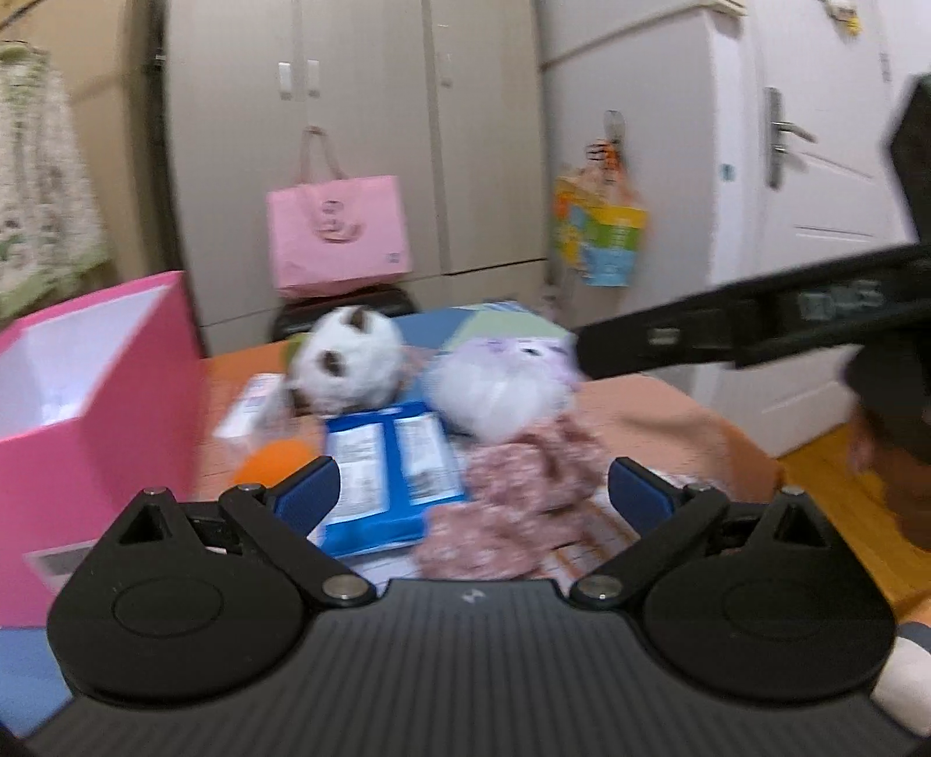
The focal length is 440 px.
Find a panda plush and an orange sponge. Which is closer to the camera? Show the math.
Panda plush: at (347, 366), depth ≈ 28.8 cm
Orange sponge: at (283, 458), depth ≈ 21.4 cm
Compare the depths: 21.4 < 28.8
Closer: orange sponge
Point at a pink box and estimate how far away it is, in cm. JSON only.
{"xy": [114, 437], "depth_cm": 12.8}
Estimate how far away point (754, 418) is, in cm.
96.6
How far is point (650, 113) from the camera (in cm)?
78.3
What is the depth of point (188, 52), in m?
0.695
